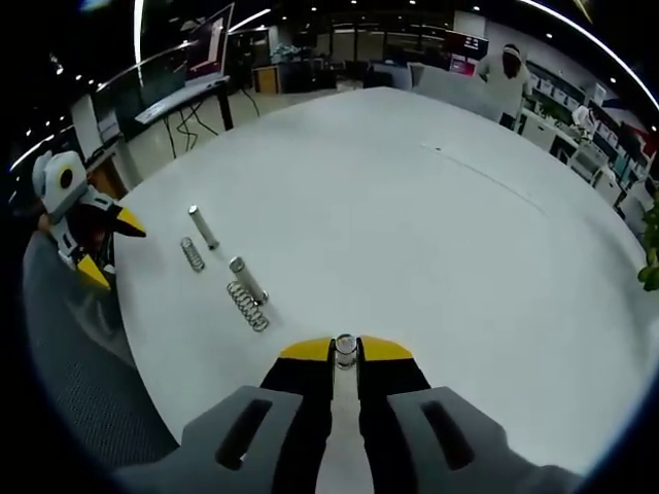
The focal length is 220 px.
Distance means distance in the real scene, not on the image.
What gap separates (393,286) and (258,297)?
0.12 m

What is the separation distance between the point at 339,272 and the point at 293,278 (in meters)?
0.04

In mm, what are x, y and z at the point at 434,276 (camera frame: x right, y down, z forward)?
(97, 33, 200)

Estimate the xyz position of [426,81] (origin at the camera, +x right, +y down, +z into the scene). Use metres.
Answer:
(0.492, -0.880, 0.869)

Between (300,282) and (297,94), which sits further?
(297,94)

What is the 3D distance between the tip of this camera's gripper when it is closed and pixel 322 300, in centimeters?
6.6

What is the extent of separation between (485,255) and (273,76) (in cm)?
499.2

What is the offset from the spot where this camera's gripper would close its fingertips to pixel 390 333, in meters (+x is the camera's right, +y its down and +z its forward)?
(0.041, 0.013, 0.040)

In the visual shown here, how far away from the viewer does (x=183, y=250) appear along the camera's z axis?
222mm

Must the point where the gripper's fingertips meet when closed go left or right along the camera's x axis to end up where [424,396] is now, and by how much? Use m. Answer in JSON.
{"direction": "right", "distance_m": 0.024}

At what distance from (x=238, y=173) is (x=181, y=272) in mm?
203

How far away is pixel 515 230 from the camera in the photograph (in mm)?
243

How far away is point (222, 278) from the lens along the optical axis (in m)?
0.20

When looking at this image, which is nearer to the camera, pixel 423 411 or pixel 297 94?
pixel 423 411

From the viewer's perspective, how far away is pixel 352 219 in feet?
0.83

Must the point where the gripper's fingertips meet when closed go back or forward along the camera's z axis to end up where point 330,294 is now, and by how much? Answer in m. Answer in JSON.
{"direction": "forward", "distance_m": 0.066}

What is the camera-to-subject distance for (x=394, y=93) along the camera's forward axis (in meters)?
0.80

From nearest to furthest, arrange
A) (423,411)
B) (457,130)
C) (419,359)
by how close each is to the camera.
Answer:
(423,411) < (419,359) < (457,130)

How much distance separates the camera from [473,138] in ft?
1.56

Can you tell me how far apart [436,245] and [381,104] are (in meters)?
0.62

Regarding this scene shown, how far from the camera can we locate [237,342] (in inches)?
6.29

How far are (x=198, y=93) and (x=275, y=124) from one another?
0.24 m

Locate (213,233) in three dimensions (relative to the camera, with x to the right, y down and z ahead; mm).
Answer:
(-155, -13, 245)

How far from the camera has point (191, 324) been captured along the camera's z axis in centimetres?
16.6

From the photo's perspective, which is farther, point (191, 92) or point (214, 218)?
point (191, 92)

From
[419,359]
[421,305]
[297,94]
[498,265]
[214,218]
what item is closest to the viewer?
[419,359]

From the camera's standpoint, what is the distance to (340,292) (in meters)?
0.19
